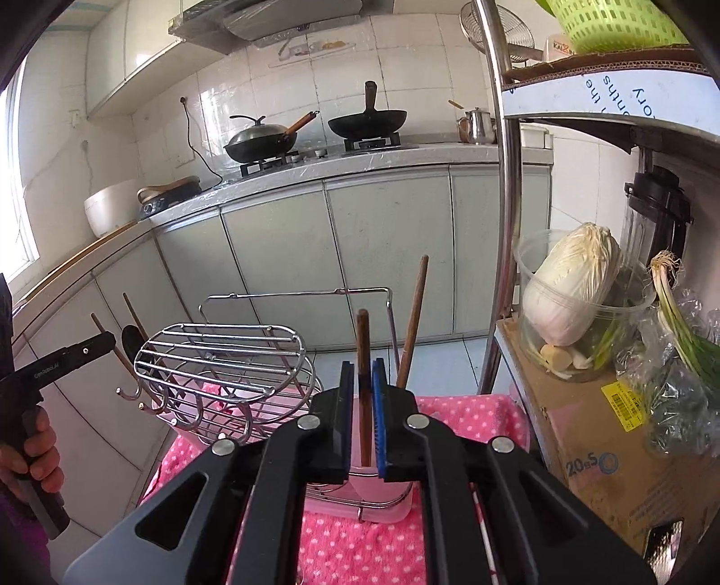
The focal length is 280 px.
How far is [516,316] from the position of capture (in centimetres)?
44.7

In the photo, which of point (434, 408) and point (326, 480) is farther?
point (434, 408)

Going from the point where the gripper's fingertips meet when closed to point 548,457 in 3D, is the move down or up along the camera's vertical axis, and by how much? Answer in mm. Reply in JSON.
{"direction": "down", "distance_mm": 162}

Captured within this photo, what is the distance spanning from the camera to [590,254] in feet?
0.922

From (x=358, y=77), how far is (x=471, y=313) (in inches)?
47.66

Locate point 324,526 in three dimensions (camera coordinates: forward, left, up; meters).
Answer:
(0.237, 0.043, -0.266)

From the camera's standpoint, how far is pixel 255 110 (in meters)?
1.118

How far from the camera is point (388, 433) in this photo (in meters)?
0.075

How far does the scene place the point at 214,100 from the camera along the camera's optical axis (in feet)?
3.498

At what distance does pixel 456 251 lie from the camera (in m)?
0.902

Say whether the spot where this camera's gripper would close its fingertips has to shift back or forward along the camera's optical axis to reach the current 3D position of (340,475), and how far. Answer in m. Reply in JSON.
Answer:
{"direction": "back", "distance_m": 0.066}

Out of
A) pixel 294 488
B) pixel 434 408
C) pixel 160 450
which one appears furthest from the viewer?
pixel 160 450

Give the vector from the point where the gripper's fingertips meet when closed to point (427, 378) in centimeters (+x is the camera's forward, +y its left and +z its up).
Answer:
(88.7, -25.3, -27.6)

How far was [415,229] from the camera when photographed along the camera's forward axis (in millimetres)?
871

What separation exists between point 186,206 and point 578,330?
116.1 centimetres

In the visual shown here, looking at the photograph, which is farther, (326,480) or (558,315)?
(558,315)

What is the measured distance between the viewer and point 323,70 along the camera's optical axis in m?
1.006

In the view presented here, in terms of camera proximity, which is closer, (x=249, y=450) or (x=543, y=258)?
(x=249, y=450)

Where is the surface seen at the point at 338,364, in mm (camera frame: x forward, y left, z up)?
(1137, 96, -281)

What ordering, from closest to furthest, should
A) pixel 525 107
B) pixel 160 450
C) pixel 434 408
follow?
pixel 525 107
pixel 434 408
pixel 160 450

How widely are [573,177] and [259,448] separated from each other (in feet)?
3.116

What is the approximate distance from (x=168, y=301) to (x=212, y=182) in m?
0.748

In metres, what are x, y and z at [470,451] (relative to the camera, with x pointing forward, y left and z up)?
(0.067, -0.032, -0.045)

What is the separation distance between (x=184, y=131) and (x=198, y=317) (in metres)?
1.095

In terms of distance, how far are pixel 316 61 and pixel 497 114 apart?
1.195m

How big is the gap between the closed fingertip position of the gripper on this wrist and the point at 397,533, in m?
0.245

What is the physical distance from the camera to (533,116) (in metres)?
0.228
